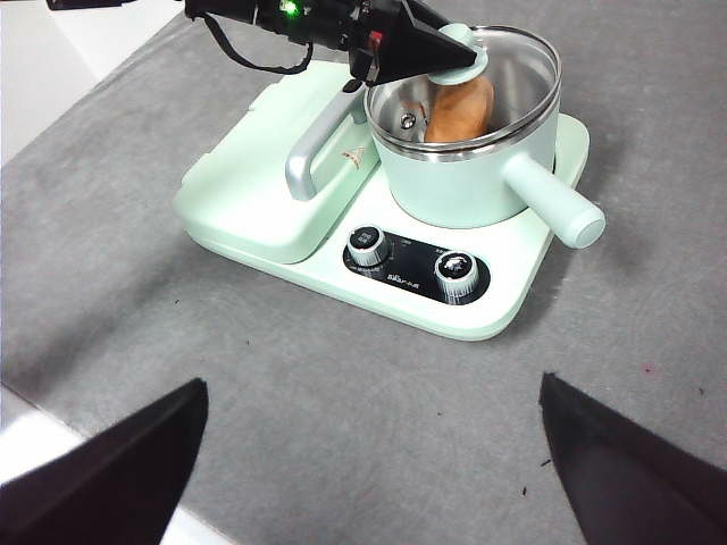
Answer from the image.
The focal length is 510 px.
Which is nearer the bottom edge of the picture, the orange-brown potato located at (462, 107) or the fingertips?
the fingertips
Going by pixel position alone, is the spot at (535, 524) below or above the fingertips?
below
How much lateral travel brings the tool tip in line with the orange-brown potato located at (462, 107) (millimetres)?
71 millimetres to the right
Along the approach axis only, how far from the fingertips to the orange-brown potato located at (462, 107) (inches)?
13 inches
